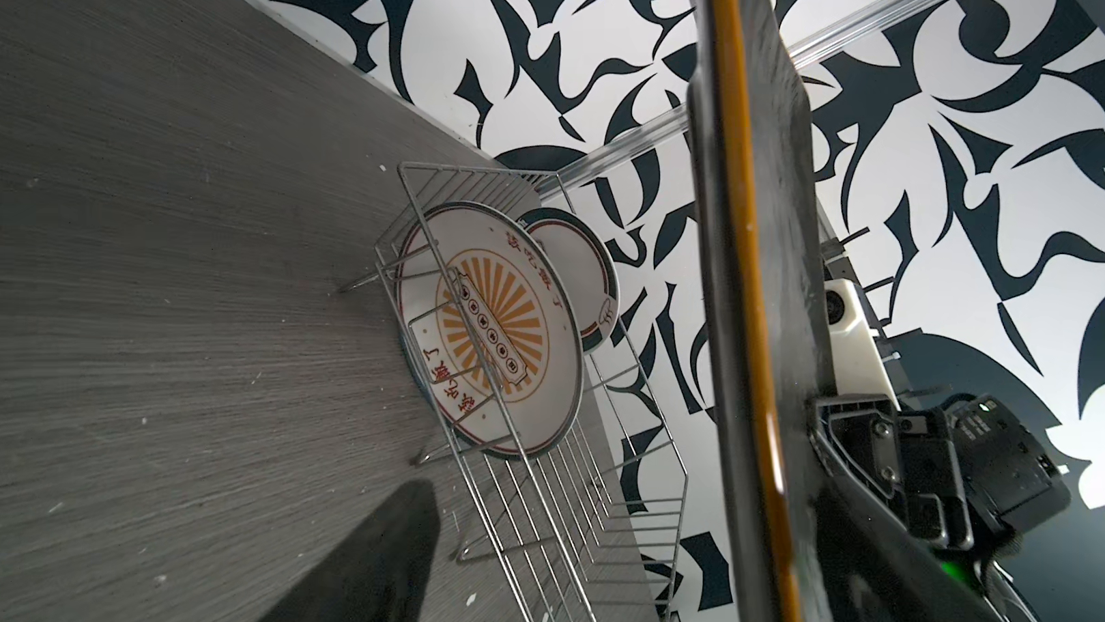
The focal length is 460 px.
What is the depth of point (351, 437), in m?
0.335
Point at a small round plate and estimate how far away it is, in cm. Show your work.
Pixel: (510, 302)
Edge pixels: (448, 203), (536, 454)
Size in pixels = sqrt((536 - 448)**2 + (454 - 203)**2) = 266 px
Real size ~ 19.4 cm
Distance = focal length * real size / size in pixels = 460 * 19.4 / 266 = 33.5 cm
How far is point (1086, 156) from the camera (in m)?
0.670
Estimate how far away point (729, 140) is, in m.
0.077
